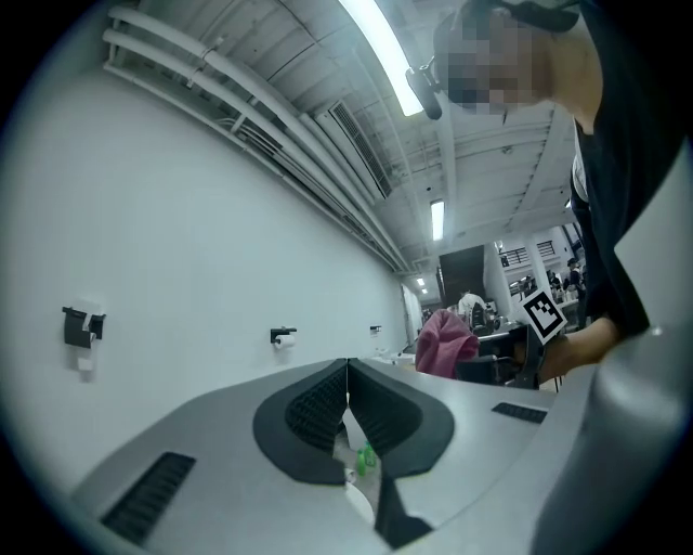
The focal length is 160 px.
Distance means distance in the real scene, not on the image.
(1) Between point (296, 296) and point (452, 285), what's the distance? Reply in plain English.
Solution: Around 4.32 m.
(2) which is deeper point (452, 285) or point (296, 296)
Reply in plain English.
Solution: Point (452, 285) lies farther out.
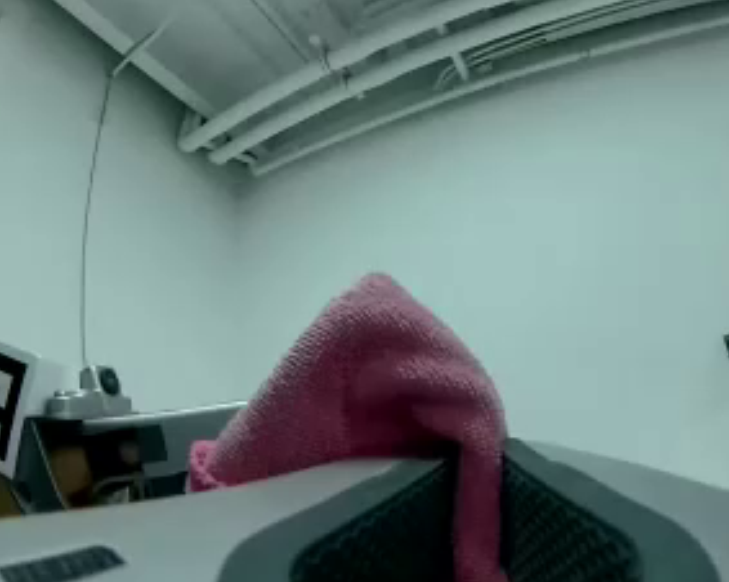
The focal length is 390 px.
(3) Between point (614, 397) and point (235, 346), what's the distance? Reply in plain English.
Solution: Around 1.82 m.
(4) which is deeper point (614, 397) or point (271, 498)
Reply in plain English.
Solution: Point (614, 397) lies farther out.
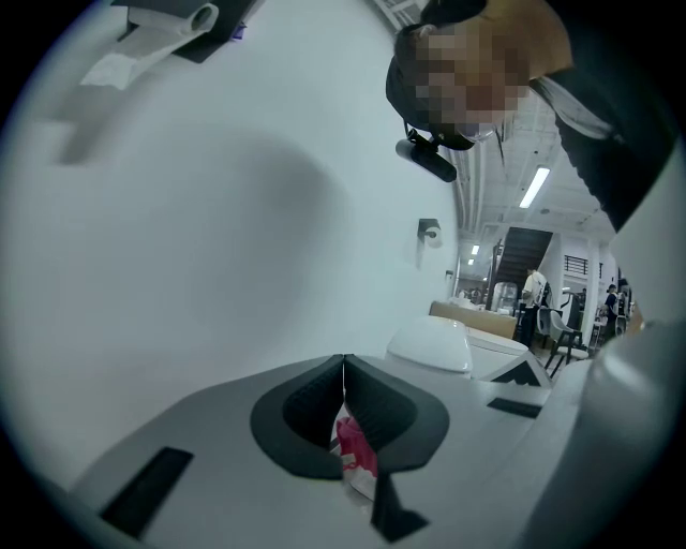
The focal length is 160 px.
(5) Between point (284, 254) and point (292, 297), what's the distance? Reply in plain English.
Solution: Around 0.08 m.
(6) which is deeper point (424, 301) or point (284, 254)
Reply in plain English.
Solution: Point (424, 301) lies farther out.
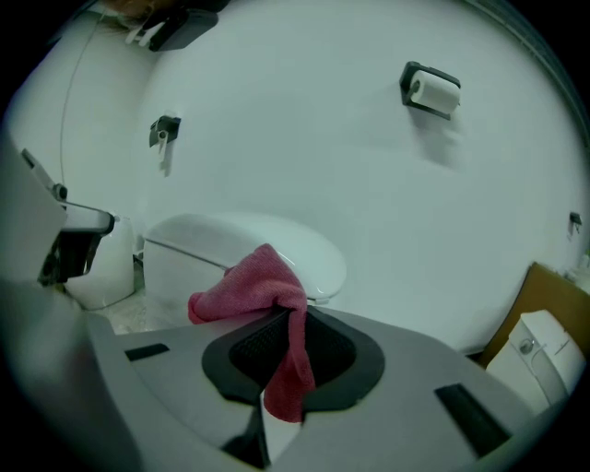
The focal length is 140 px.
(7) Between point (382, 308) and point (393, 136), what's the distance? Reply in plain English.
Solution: Around 0.52 m.
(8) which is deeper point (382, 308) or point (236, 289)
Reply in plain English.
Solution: Point (382, 308) lies farther out.
